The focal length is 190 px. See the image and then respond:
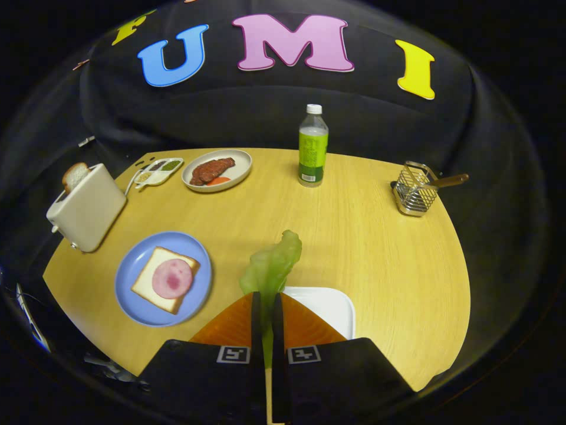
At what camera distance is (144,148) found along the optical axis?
2.409ft

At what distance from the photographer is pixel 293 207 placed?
0.413m

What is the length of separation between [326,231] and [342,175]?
224mm

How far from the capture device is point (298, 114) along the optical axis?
557 millimetres

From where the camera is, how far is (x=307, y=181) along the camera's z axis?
451 millimetres

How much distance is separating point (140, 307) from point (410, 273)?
1.569ft

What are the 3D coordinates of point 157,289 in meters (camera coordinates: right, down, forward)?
(-0.199, 0.140, 0.238)

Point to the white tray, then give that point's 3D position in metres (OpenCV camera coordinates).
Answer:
(328, 307), at (0.068, 0.155, 0.243)

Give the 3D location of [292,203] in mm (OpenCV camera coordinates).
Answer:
(20, -23, 423)

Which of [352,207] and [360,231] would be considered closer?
[360,231]

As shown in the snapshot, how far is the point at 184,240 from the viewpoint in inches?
12.82

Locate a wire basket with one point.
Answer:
(415, 190)

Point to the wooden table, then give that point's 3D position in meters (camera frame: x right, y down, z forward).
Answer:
(370, 248), at (0.162, 0.073, 0.325)

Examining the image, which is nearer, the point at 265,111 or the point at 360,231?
the point at 360,231

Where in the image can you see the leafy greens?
[273, 265]

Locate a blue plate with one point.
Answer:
(135, 301)

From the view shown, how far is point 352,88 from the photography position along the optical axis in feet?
1.475

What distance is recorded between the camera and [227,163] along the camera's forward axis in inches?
20.87

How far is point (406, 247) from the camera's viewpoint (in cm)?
31.9

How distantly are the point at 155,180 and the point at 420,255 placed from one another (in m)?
0.725

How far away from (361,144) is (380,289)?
0.557m

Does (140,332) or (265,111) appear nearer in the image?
(140,332)

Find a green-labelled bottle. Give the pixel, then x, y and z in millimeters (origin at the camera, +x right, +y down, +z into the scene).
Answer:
[312,147], at (63, -155, 378)
